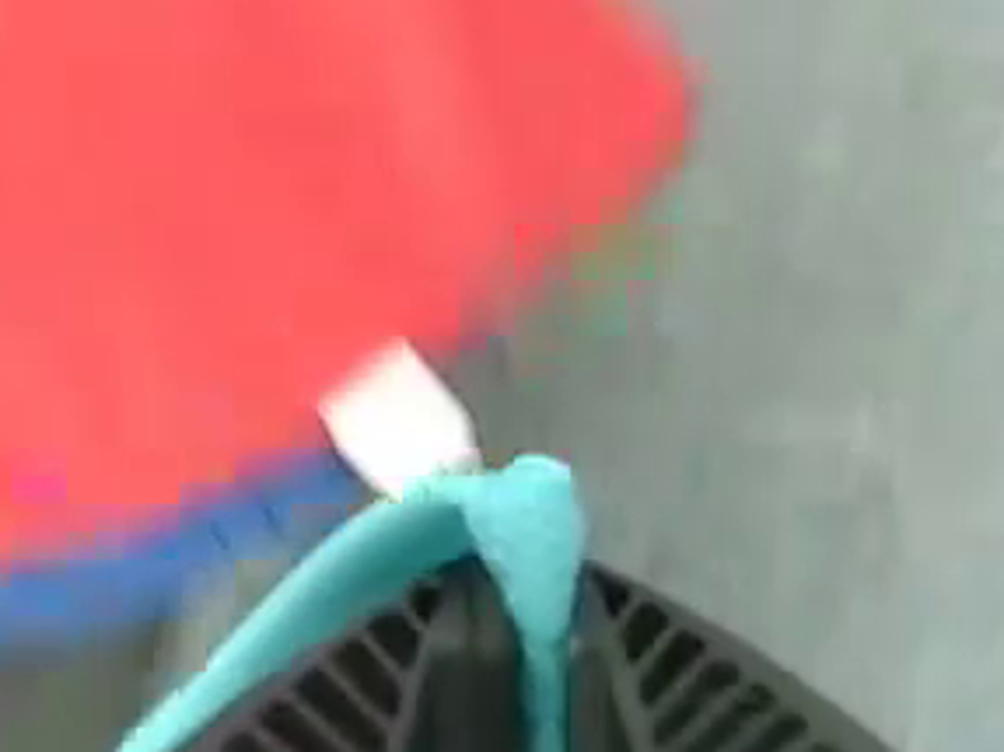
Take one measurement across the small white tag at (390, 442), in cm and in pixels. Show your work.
Actual span: about 1.7 cm
Opposite edges: (356, 470), (452, 393)
Span in pixels = sqrt((452 - 356)^2 + (470 - 393)^2) = 123 px
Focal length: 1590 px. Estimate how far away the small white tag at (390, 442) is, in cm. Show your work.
Depth = focal length * actual span / span in pixels = 1590 * 1.7 / 123 = 22.0 cm
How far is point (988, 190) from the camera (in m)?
0.246
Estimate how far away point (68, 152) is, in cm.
21.1
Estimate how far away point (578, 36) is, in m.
0.229
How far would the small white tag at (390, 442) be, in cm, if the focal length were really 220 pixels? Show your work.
Depth = focal length * actual span / span in pixels = 220 * 1.7 / 123 = 3.0 cm
